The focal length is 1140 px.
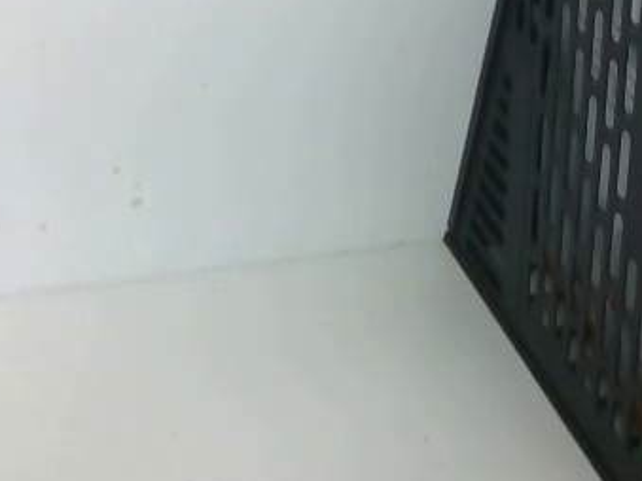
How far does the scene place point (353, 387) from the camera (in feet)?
1.826

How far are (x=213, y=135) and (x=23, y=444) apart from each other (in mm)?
168

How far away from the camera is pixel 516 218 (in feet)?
1.878

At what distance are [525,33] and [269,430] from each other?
0.223 meters

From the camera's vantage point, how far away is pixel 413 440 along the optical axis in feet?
1.747

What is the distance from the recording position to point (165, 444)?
517 mm

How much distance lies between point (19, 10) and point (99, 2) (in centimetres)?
3.3

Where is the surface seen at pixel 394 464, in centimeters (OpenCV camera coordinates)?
(3.3, 10.2, 51.9)

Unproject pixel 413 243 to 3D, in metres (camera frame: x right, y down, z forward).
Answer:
(0.053, 0.002, 0.652)

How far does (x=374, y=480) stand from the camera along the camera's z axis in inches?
20.14

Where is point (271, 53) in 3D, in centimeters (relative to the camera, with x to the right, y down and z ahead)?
(-2.3, -8.8, 53.9)

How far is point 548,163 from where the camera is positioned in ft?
1.759

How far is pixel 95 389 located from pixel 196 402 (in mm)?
47

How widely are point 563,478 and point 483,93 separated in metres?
0.199

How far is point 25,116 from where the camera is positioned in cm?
51.5

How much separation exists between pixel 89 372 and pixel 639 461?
0.834 feet

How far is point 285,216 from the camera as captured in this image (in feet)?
1.977

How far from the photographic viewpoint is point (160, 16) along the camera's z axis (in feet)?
1.663
